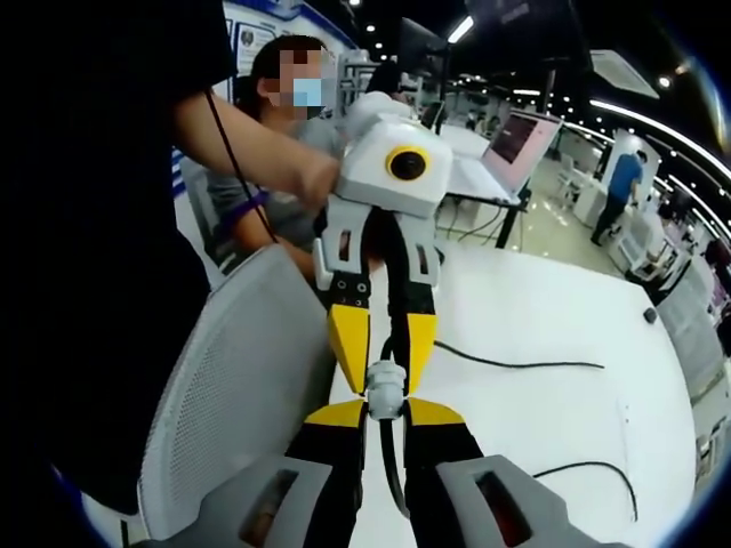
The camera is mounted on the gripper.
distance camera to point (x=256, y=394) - 9.8 in.
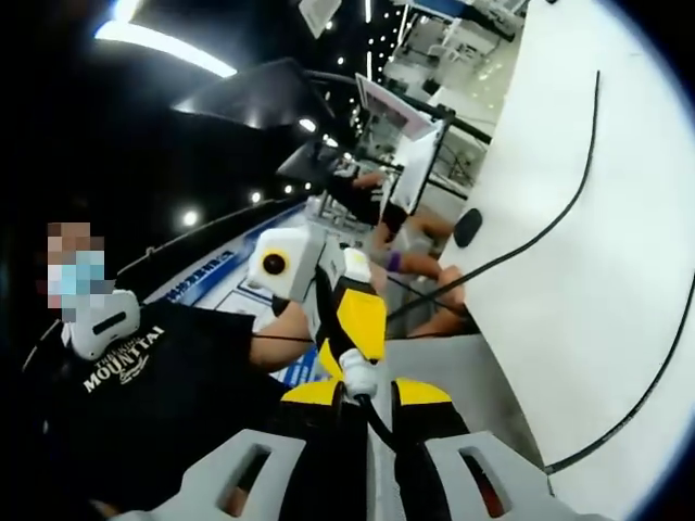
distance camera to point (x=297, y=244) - 7.4 in.
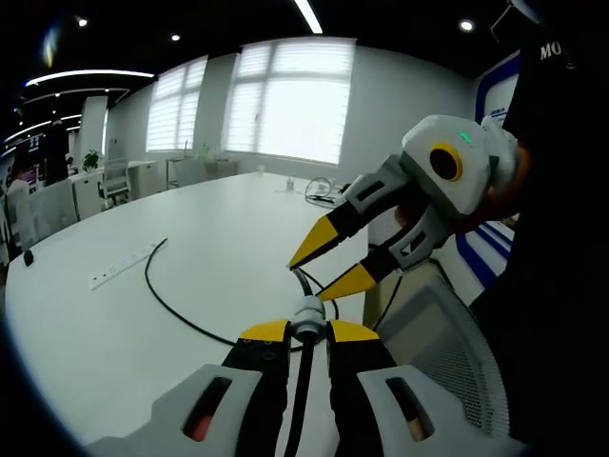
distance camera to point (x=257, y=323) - 13.4 in.
